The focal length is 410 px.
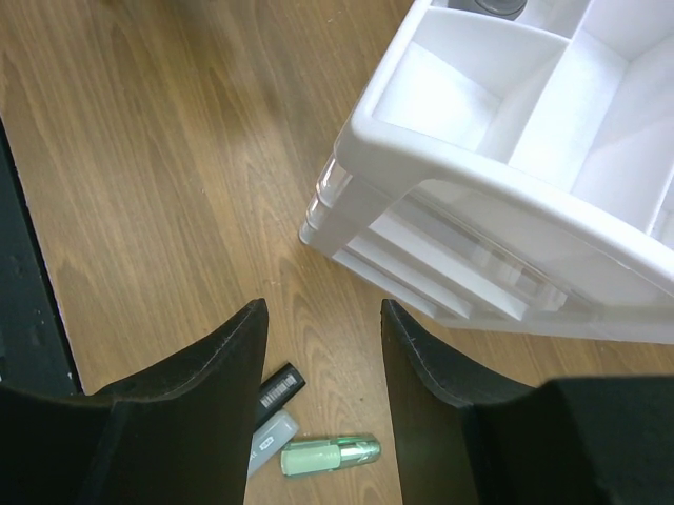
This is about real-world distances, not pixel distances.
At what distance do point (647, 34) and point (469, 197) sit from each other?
0.134 m

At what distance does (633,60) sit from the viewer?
20.8 centimetres

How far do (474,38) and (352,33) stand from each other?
279 millimetres

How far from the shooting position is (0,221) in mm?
335

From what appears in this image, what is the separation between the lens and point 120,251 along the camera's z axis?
0.348 meters

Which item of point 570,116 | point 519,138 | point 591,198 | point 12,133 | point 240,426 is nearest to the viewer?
point 240,426

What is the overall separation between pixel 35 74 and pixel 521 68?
1.298 feet

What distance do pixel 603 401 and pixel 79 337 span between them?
15.14 inches

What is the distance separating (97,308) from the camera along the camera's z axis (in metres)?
0.339

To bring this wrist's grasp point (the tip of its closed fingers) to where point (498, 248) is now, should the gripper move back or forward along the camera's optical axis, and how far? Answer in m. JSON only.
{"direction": "forward", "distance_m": 0.038}

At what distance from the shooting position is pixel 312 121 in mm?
394

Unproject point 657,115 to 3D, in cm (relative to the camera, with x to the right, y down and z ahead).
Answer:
(12.9, -5.7, 16.6)

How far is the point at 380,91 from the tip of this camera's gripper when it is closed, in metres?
0.087

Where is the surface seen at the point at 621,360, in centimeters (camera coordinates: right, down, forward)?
(28.9, 10.8, 41.8)

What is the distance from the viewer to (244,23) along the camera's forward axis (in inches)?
15.58

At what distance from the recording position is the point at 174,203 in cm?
36.1

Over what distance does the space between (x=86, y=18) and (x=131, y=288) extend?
25.0cm

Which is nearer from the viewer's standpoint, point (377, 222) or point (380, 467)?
point (377, 222)

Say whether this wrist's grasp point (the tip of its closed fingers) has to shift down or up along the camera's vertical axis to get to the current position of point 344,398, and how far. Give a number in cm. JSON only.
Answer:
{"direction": "down", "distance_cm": 10.7}

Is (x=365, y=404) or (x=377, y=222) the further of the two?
(x=365, y=404)

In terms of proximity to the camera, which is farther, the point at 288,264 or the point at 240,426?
the point at 288,264

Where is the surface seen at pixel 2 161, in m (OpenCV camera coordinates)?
(-0.282, -0.078, 0.341)

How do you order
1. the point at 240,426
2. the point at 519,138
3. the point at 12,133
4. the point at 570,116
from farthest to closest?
the point at 12,133 > the point at 570,116 > the point at 519,138 > the point at 240,426

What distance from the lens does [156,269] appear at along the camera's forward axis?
351 millimetres

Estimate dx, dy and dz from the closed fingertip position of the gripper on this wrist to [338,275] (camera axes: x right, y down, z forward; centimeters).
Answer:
(0.5, -0.1, 22.9)

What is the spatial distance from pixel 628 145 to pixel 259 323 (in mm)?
168

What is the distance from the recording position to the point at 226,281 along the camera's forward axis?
360 mm
